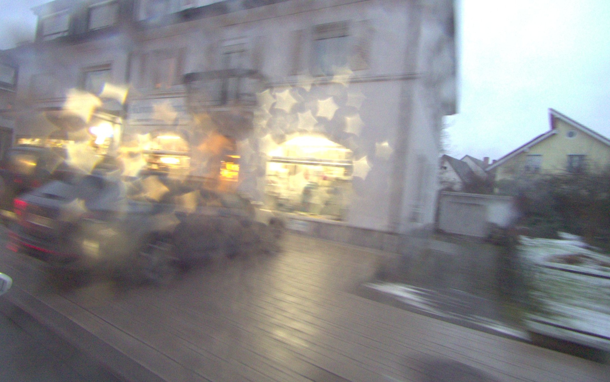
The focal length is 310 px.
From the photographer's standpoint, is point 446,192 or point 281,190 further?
point 446,192

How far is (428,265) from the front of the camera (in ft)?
33.8

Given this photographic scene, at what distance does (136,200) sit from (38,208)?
106cm

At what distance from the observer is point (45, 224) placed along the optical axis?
3697mm

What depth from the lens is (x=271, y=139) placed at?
34.1 feet

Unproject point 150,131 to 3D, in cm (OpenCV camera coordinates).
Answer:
(-647, -270, 1301)

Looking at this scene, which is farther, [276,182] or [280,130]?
[276,182]

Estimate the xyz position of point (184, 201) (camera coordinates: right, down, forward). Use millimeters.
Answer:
(-1800, 35, 4609)

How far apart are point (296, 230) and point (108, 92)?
36.9 feet

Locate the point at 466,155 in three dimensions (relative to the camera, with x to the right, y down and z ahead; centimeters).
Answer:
(3271, -855, 6386)

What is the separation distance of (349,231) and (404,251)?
1582 millimetres

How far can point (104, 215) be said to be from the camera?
3.61 m

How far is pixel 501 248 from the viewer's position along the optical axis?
1643cm

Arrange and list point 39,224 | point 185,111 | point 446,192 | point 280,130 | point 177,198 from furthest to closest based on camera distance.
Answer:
point 446,192 > point 185,111 > point 280,130 > point 177,198 > point 39,224

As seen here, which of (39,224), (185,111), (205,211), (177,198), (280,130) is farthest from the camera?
(185,111)

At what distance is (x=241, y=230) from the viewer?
19.1 ft

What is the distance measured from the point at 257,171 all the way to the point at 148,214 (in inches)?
261

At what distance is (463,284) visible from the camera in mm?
8507

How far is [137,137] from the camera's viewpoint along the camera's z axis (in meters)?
13.3

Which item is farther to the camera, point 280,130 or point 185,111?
point 185,111

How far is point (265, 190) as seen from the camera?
10643 mm

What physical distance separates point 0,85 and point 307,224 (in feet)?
102

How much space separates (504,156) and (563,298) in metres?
35.3
